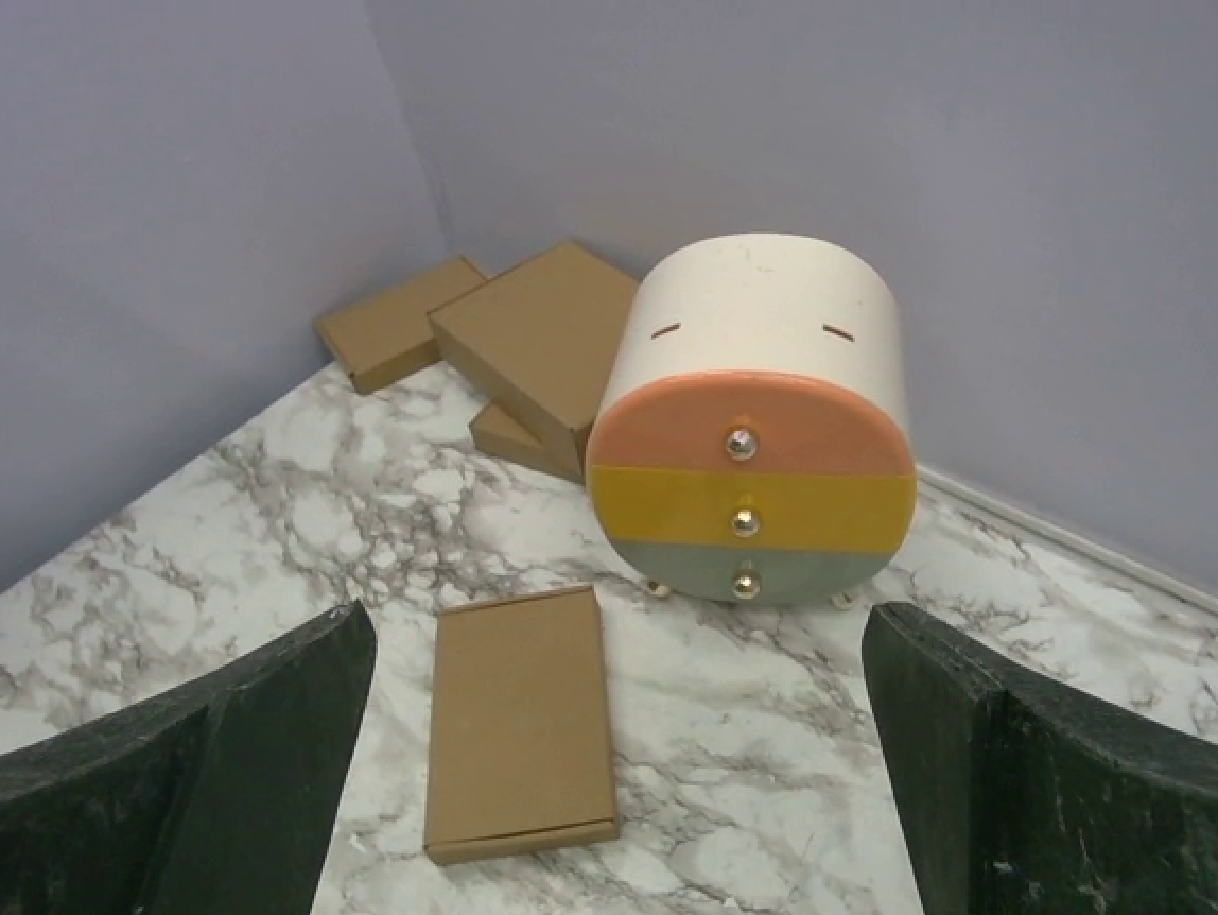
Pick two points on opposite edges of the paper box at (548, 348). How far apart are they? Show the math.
Real size: about 19.1 cm
Endpoints: (497, 402), (622, 272)
Size in pixels = sqrt((622 - 497)^2 + (402 - 272)^2) = 180 px
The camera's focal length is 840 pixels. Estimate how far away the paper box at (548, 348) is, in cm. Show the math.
Depth = focal length * real size / size in pixels = 840 * 19.1 / 180 = 89.1 cm
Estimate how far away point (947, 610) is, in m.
0.679
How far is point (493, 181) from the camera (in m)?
0.947
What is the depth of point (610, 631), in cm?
70.1
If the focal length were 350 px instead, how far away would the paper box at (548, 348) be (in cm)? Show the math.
Depth = focal length * real size / size in pixels = 350 * 19.1 / 180 = 37.1 cm
